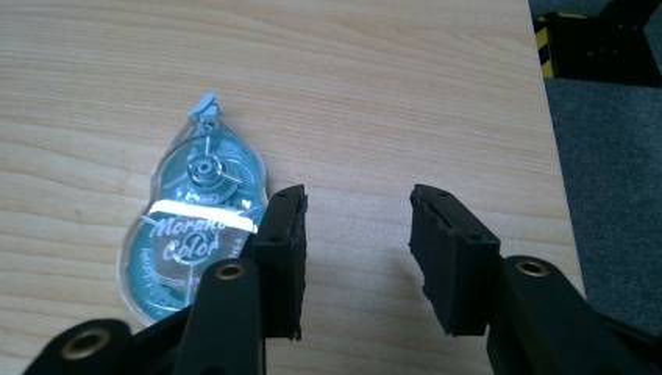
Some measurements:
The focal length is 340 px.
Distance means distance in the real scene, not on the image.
Straight-line distance, the spot at column 166, row 172 to the spot at column 475, row 202: five inches.
The real-world distance between the spot at column 387, row 185 and the spot at column 77, row 42 is approximately seven inches.
Judging by eye, the spot at column 77, row 42 is seven inches from the camera.
The spot at column 166, row 172 sits five inches from the camera.
Between the spot at column 291, row 33 and the spot at column 63, row 239, the one that comes first in depth is the spot at column 63, row 239.
Of the spot at column 387, row 185 and the spot at column 227, row 82, the shallower in depth is the spot at column 387, row 185.
The distance between the lens and the spot at column 475, row 202 is five inches.
